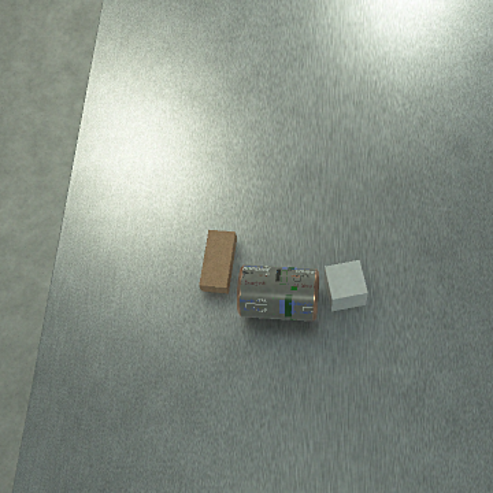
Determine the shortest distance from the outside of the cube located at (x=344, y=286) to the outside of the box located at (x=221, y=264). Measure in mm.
137
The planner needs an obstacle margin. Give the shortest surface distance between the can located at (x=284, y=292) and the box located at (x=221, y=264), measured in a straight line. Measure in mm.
21
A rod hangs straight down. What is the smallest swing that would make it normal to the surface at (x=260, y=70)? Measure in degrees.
0
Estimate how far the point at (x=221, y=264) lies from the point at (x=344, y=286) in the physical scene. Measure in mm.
185
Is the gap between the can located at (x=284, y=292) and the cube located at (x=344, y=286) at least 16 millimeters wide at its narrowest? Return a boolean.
false
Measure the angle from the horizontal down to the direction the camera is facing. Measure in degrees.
65
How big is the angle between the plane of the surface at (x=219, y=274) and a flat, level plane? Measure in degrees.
1
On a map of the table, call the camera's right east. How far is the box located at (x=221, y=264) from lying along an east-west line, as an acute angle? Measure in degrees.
82
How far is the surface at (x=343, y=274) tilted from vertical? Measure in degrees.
90
